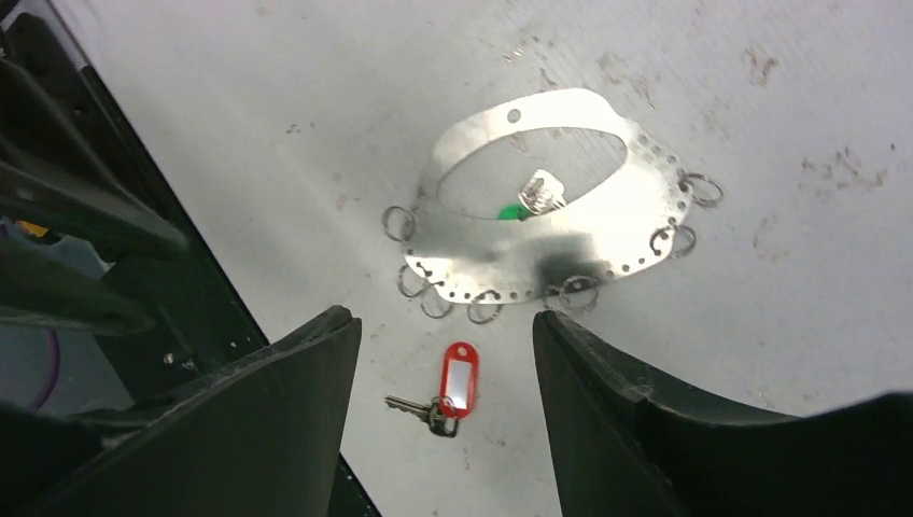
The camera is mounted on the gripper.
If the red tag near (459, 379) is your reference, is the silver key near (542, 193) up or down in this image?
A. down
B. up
B. up
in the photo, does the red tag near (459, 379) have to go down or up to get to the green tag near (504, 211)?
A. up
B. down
A. up
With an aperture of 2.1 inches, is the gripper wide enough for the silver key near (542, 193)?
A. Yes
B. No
A. Yes
